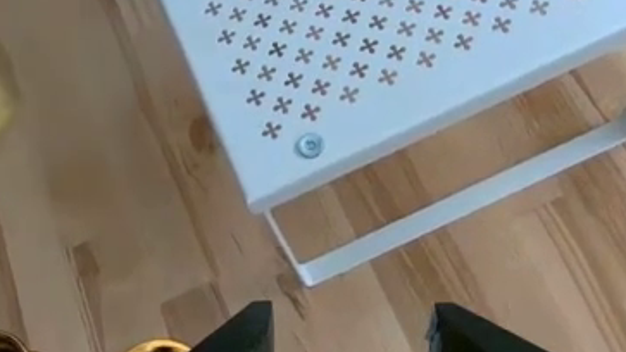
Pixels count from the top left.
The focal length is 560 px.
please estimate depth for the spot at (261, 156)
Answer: Looks like 209 mm.
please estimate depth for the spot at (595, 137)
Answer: Looks like 358 mm.
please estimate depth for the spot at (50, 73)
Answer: Looks like 438 mm.
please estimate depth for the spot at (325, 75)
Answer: Looks like 220 mm.
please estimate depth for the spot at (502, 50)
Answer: Looks like 214 mm.
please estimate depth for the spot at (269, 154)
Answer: Looks like 208 mm.
